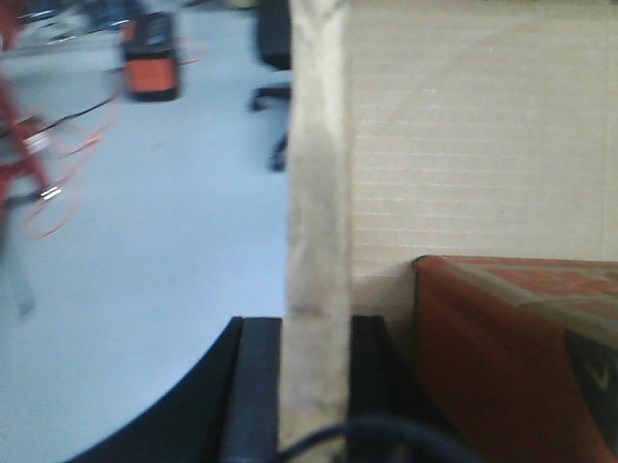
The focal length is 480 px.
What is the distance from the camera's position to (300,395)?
78 millimetres

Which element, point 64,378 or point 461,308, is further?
point 64,378

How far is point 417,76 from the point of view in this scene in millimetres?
255

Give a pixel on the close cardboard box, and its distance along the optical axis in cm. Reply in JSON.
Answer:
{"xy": [320, 241], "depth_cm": 8.2}

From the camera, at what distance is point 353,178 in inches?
10.11

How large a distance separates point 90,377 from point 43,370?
0.12m

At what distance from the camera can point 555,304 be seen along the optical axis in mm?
158

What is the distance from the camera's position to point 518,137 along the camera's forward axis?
25.8cm

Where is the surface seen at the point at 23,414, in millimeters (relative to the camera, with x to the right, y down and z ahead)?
(-622, 466, 1083)

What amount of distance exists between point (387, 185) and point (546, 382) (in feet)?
0.42

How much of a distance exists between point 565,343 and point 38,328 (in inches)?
51.01

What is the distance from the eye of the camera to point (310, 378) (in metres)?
0.08

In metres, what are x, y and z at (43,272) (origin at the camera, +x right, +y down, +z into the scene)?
(-0.678, 0.171, 1.279)

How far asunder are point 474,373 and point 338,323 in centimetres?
14.4

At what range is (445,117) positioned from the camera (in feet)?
0.84

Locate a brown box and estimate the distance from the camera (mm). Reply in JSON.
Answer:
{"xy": [502, 357], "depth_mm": 173}

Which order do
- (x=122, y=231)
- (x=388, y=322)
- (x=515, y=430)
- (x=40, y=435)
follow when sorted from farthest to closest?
(x=122, y=231), (x=40, y=435), (x=388, y=322), (x=515, y=430)

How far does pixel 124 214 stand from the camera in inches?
54.37

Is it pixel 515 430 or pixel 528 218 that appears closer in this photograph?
pixel 515 430
